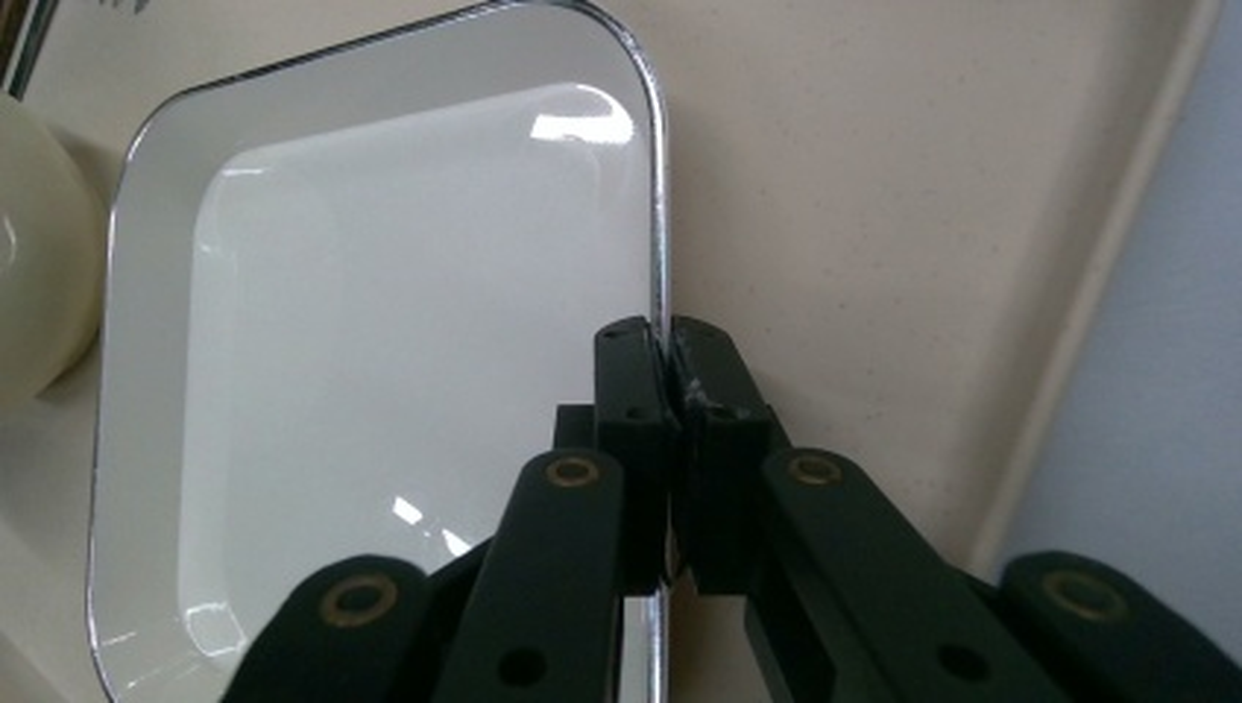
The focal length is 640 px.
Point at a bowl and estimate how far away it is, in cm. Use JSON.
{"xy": [36, 265], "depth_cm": 16.2}
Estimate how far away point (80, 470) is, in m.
0.196
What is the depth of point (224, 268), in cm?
17.5
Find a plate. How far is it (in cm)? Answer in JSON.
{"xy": [382, 338], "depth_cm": 14.4}
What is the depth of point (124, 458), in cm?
17.2
